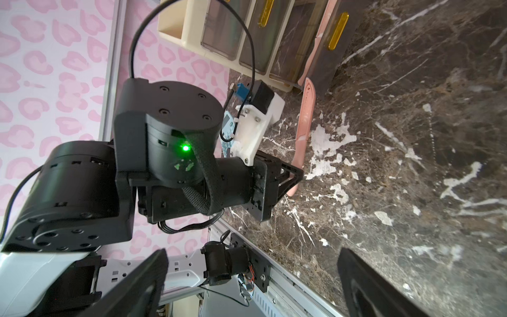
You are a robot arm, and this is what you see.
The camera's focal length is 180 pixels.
The horizontal offset in the image from the tool tip to the yellow handle at (344, 18) is 141 millimeters right.
To line up on the yellow handle at (344, 18), the camera view shows the gripper should go up.
The remaining forward travel before the fingers are even with the yellow handle at (344, 18) is 276 millimeters.
